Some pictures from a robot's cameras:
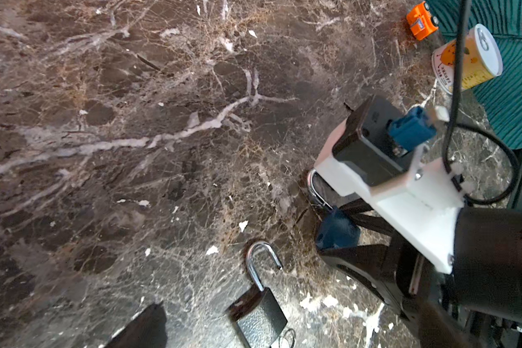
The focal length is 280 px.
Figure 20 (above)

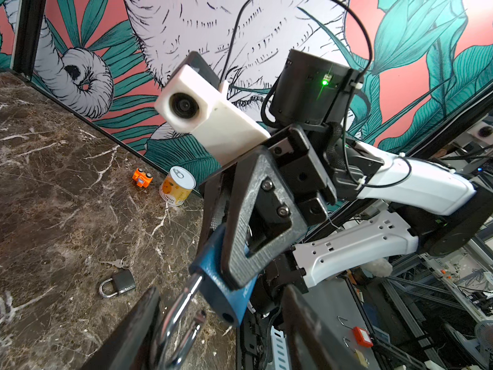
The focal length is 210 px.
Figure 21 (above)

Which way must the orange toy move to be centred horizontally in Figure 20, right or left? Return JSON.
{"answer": "left"}
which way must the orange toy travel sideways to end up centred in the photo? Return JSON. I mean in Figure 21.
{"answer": "right"}
